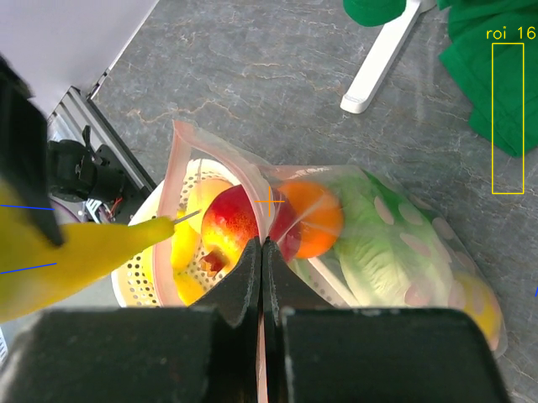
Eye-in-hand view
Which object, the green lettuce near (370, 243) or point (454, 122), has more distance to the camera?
It would be point (454, 122).
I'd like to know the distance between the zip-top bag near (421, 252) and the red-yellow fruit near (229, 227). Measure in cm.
Close to 17.2cm.
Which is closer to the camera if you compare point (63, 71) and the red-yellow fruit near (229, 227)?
Looks like the red-yellow fruit near (229, 227).
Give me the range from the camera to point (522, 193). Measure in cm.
Around 34.9cm.
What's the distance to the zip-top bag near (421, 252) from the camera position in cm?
27.9cm, roughly.
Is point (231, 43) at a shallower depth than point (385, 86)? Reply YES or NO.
NO.
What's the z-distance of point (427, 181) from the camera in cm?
Around 39.2cm.
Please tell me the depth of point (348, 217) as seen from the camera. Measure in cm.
Roughly 28.6cm from the viewpoint.
